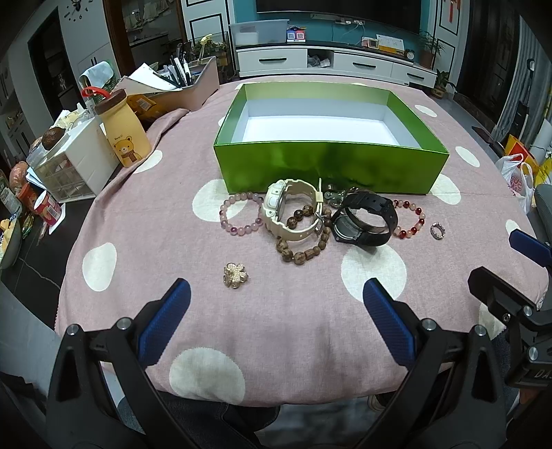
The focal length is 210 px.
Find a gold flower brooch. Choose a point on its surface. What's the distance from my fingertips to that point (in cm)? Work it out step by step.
Where the fingertips would meet: pixel (275, 274), depth: about 13.1 cm
Gold flower brooch: pixel (235, 275), depth: about 18.3 cm
Ahead = object depth - fingertip depth = 18.3 - 13.1 = 5.2 cm
Right of the fingertips: about -3.6 cm
Down from the fingertips: about 1.5 cm
Distance = sqrt(ahead^2 + right^2 + down^2) = sqrt(5.2^2 + (-3.6)^2 + 1.5^2) = 6.5 cm
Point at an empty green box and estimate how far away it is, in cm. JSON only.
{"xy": [331, 169], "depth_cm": 22.0}
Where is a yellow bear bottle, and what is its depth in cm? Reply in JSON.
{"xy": [126, 133], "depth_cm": 27.4}
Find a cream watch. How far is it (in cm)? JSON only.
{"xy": [293, 211], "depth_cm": 23.7}
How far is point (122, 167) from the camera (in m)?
0.326
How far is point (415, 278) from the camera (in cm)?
17.8
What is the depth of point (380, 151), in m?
0.193
